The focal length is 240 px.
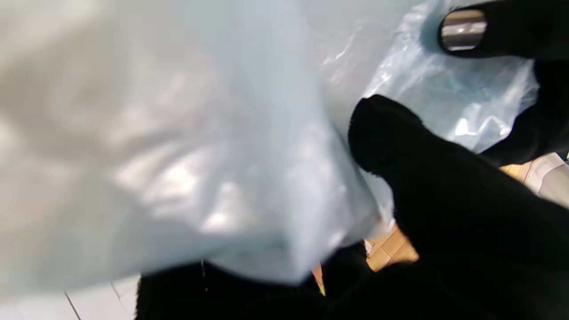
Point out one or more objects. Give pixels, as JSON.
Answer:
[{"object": "film", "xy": [178, 156]}]

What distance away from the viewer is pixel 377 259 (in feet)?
1.734

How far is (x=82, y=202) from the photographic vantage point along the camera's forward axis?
12.2 cm
